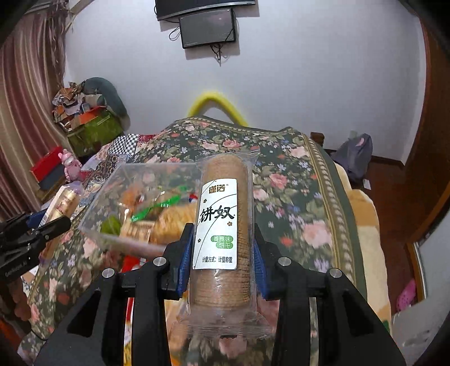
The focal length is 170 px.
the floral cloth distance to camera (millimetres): 291
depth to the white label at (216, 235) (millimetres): 95
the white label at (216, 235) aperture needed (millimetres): 24
